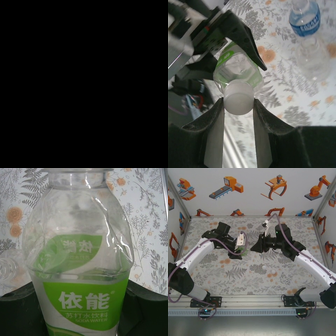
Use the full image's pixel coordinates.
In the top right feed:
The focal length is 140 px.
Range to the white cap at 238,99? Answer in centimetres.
13.5 cm from the camera.
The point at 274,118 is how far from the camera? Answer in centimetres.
Roughly 9.5 cm from the viewpoint.
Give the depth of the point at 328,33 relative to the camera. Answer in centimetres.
About 38.3 cm from the camera.
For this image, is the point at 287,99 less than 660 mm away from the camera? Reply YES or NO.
YES
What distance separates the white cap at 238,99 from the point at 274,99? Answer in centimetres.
28.8 cm or so.
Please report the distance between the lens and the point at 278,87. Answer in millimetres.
I'd estimate 413 mm.
